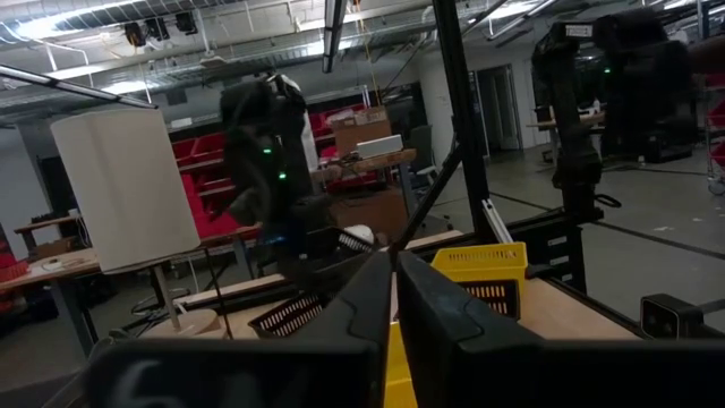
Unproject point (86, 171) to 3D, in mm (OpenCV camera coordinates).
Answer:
(-419, -54, 545)

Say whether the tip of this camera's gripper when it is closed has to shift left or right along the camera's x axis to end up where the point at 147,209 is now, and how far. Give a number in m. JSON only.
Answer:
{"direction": "left", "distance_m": 0.356}

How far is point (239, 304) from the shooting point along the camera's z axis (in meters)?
0.767

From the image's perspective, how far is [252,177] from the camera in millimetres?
503

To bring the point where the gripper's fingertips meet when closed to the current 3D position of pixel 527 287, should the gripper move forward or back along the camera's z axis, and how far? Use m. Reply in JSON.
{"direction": "forward", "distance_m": 0.498}

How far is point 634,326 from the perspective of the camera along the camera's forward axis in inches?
17.39

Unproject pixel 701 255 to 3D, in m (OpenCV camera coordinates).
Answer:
(2.189, 0.311, 2.361)

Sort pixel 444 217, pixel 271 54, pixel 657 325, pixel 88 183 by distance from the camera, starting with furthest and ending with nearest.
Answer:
pixel 271 54 → pixel 444 217 → pixel 88 183 → pixel 657 325

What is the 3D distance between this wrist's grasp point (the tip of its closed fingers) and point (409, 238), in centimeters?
72.0

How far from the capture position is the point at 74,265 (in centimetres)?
216.8

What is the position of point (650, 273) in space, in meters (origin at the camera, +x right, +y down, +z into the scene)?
(1.777, 0.410, 2.258)

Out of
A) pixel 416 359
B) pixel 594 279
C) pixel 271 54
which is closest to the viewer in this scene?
pixel 416 359

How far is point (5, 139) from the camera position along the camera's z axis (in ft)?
12.228

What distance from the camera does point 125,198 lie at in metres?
0.560

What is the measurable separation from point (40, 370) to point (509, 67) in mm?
5490

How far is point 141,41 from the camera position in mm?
3605

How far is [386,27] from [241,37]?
5.750 feet

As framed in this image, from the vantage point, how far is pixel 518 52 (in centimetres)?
470.4

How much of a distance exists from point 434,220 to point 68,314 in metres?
2.912

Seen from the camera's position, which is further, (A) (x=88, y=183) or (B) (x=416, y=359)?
(A) (x=88, y=183)

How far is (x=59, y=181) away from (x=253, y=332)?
4.379 m

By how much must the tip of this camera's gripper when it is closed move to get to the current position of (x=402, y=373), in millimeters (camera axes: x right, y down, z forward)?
(37, 188, 348)

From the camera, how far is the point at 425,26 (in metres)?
4.550

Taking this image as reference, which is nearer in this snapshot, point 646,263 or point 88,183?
point 88,183

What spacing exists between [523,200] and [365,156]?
185.5 centimetres

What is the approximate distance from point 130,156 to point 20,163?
4538 mm
